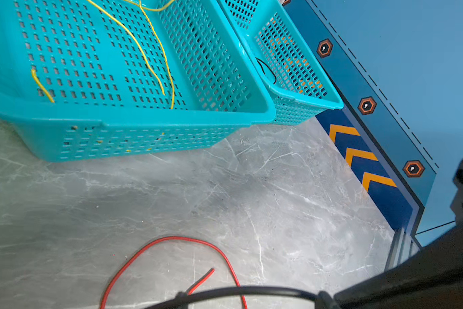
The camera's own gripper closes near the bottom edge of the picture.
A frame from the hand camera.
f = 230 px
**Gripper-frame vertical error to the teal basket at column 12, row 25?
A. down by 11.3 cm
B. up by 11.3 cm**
B

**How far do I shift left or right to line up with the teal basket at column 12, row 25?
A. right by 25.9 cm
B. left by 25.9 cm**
B

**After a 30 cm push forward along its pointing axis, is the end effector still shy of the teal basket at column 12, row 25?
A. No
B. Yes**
A

